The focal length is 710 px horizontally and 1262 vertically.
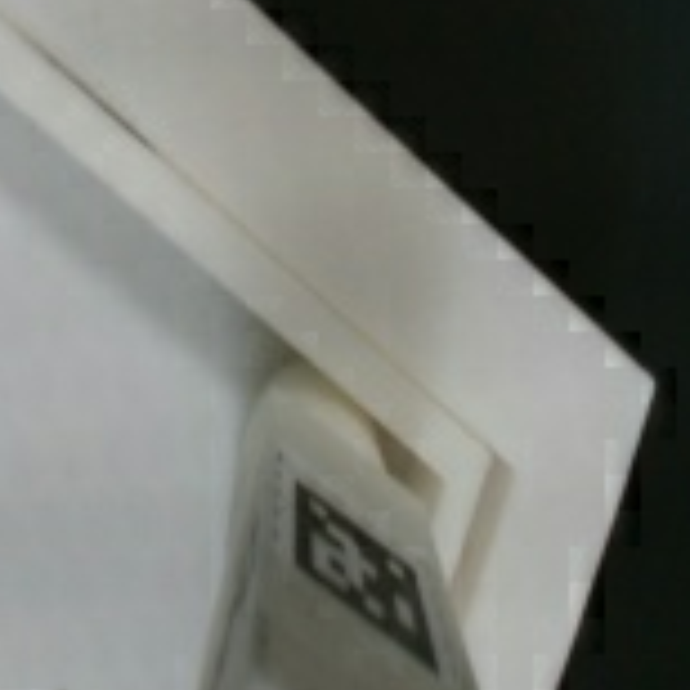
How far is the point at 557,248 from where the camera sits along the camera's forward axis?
16.0cm

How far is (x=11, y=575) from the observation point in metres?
0.155

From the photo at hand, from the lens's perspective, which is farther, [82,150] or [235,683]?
[82,150]

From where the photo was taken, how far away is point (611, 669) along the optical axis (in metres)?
0.171

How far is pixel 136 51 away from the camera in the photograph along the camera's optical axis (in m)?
0.122

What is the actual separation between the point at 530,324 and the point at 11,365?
0.108 m

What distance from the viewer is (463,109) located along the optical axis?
0.508ft

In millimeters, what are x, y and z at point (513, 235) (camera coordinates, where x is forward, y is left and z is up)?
(158, -37, 14)

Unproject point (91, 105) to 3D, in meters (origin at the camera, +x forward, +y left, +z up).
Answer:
(0.122, 0.044, 0.023)

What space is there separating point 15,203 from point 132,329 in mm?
27

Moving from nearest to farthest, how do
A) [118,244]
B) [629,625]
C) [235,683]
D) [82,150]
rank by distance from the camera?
[235,683]
[82,150]
[118,244]
[629,625]

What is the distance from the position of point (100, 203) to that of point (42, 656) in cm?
6.0

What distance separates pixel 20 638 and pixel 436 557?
0.325 feet

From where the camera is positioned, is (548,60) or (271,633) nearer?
(271,633)

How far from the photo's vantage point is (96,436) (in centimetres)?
15.4

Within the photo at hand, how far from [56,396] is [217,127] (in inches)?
2.22

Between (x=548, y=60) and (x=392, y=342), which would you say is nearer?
(x=392, y=342)

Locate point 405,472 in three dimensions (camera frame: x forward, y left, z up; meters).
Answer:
(0.139, -0.012, -0.014)

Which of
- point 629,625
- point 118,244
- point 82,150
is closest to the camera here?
point 82,150

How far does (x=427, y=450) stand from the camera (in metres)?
0.133

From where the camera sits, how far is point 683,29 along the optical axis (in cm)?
15.7

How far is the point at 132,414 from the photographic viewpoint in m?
0.154
